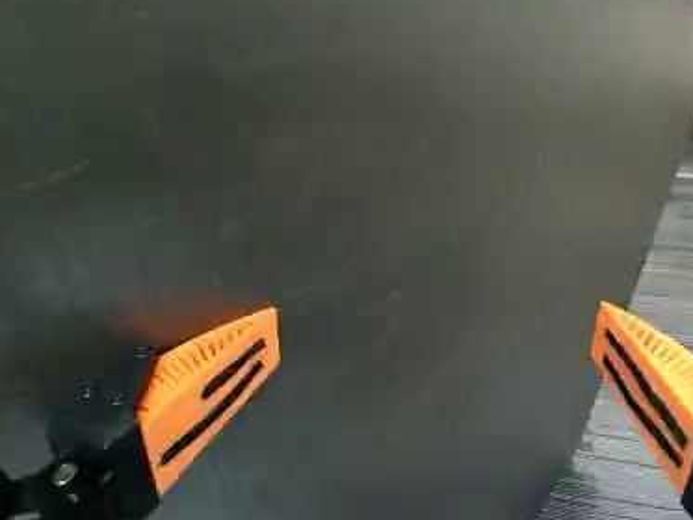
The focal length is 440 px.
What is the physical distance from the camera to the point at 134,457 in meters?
0.13

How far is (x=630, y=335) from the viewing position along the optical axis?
141 millimetres

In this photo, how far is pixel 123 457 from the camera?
0.403ft

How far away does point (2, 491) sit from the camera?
122 millimetres

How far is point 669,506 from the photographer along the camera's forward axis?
88.8cm

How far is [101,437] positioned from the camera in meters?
0.12
